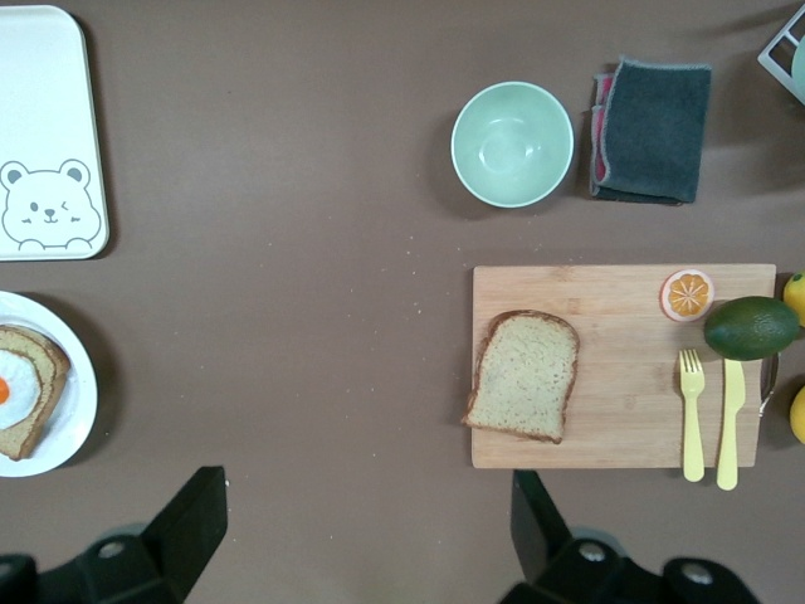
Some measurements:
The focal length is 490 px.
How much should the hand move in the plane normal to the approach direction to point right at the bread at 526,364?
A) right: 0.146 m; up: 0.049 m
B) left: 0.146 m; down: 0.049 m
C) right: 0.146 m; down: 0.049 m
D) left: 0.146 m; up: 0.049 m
C) right: 0.146 m; down: 0.049 m
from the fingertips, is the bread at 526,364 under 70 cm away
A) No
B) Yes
B) Yes
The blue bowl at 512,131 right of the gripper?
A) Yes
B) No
A) Yes
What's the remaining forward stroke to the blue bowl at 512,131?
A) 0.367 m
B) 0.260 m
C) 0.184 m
A) 0.367 m
